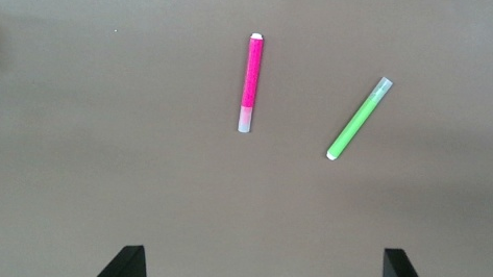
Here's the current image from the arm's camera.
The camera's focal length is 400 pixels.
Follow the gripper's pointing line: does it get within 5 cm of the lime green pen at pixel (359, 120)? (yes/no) no
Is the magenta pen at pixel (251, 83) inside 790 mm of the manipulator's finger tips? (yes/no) yes
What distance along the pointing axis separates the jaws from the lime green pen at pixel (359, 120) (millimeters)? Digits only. 381
